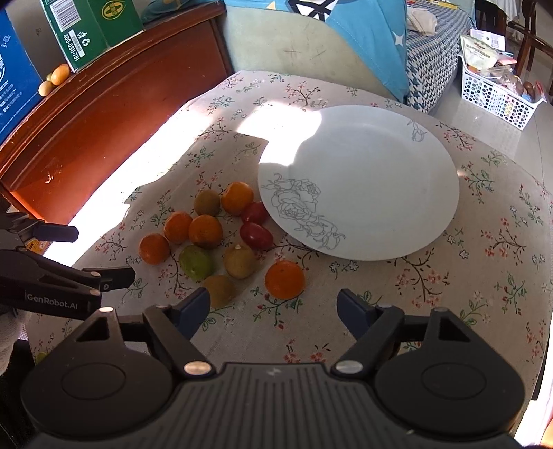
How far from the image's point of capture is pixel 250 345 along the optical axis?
182 mm

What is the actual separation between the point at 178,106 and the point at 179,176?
18.0 centimetres

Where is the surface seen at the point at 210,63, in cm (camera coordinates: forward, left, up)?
(39.0, 11.6, 31.1)

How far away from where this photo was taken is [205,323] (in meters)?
0.20

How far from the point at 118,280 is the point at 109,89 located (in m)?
0.29

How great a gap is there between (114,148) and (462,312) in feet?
1.59

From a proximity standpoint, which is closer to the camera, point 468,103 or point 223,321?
point 223,321

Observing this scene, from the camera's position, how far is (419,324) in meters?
0.08

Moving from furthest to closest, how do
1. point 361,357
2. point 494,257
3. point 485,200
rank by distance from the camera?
point 485,200 → point 494,257 → point 361,357

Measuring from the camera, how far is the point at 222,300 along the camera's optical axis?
191 millimetres

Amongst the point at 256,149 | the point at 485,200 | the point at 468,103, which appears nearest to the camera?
the point at 485,200

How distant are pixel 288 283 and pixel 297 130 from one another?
0.608 ft

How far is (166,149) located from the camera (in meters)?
0.35

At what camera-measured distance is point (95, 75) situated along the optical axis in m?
0.24

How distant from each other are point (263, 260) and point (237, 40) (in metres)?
0.41

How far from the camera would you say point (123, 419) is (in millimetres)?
34

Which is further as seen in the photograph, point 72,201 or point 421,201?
point 72,201

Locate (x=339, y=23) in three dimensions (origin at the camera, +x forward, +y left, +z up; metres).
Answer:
(0.245, -0.086, 0.273)

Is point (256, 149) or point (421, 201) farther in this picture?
point (256, 149)

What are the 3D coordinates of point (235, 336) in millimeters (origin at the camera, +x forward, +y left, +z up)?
(188, 29, -81)

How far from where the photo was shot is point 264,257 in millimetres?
222

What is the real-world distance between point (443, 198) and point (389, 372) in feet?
0.68

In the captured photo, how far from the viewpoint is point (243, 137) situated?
0.32 metres
